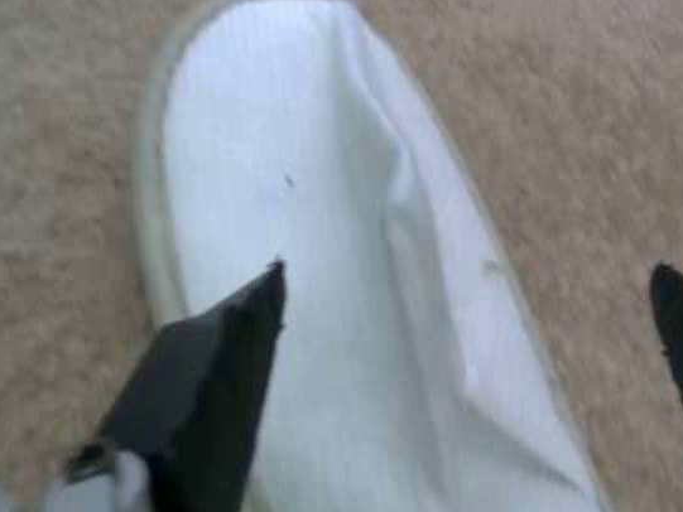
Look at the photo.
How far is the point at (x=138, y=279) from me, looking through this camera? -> 16 cm
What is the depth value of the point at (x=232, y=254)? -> 15 cm
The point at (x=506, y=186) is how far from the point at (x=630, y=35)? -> 13 cm
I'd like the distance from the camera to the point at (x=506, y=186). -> 21 cm
